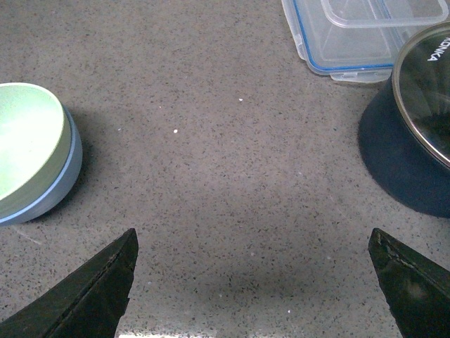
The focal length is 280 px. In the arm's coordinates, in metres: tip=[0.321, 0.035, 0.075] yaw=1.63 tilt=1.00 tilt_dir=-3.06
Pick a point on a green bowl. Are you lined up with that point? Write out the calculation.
Green bowl: pixel (35, 127)
Going straight down, the gripper lands at: (237, 284)
Offset right in the image ≈ -0.207 m
Offset up in the image ≈ 0.142 m
Image right, in the arm's axes = (cos(yaw), sin(yaw)) = (cos(1.63), sin(1.63)) = (-0.059, 0.998)
Image up, in the arm's axes = (-sin(yaw), cos(yaw)) = (-0.998, -0.059)
Move = offset right × image right + offset up × image up = -0.207 × (-0.059, 0.998) + 0.142 × (-0.998, -0.059) = (-0.130, -0.215) m
Goal = tip + move = (0.321, 0.035) + (-0.130, -0.215) = (0.191, -0.180) m
Length of the move = √((-0.130)² + (-0.215)²) = 0.251 m
Lined up (within 0.02 m)? 0.251 ≥ 0.02, so no
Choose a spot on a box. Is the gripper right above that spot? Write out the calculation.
Box: pixel (335, 48)
Going straight down, the gripper lands at: (237, 284)
Offset right in the image ≈ 0.108 m
Offset up in the image ≈ 0.238 m
Image right, in the arm's axes = (cos(yaw), sin(yaw)) = (cos(1.63), sin(1.63)) = (-0.059, 0.998)
Image up, in the arm's axes = (-sin(yaw), cos(yaw)) = (-0.998, -0.059)
Move = offset right × image right + offset up × image up = 0.108 × (-0.059, 0.998) + 0.238 × (-0.998, -0.059) = (-0.244, 0.094) m
Goal = tip + move = (0.321, 0.035) + (-0.244, 0.094) = (0.077, 0.129) m
Length of the move = √((-0.244)² + 0.094²) = 0.261 m
Lined up (within 0.02 m)? 0.261 ≥ 0.02, so no
